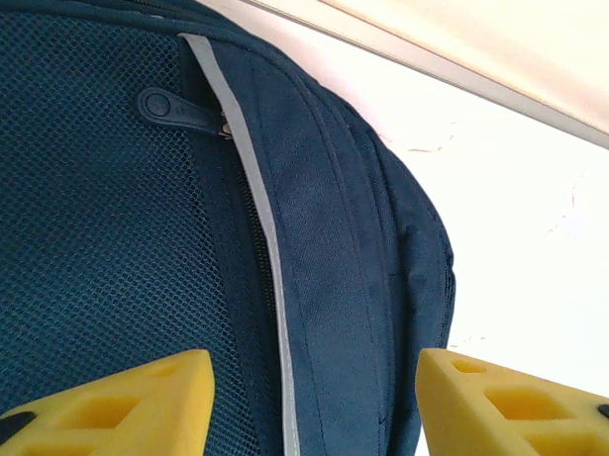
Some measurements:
Q: Estimate how far from the lens the spot at [135, 304] is. In millimetres, please.
A: 122 millimetres
Q: From where the camera is, is the spot at [404, 298] the more distant one compared to the spot at [278, 432]?
A: yes
Q: Compared to the spot at [151, 211], how much farther from the lens is the spot at [300, 261]? In millimetres, please.
A: 26 millimetres
Q: How far is the spot at [250, 232] from the spot at [151, 211]? In millimetres, please.
A: 35 millimetres
